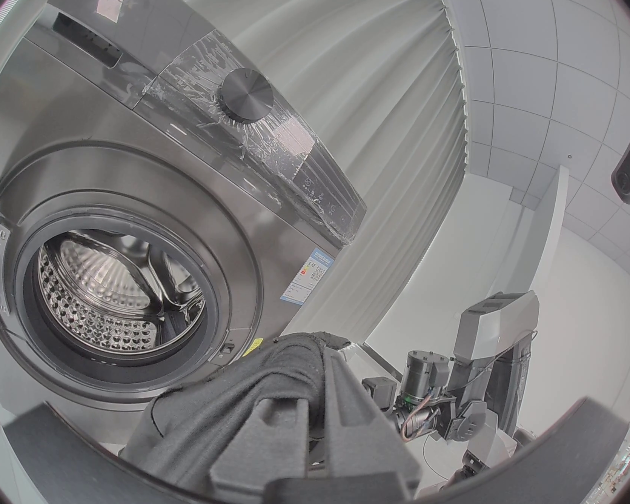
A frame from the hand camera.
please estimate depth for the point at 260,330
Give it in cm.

34.1

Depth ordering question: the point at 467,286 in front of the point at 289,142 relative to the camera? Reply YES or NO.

NO

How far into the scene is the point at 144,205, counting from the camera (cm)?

16.5

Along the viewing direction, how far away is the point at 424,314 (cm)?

216.5

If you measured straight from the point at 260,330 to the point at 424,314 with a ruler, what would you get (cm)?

241.1

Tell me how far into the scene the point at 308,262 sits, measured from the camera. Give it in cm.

33.9

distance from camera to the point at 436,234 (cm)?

236.0

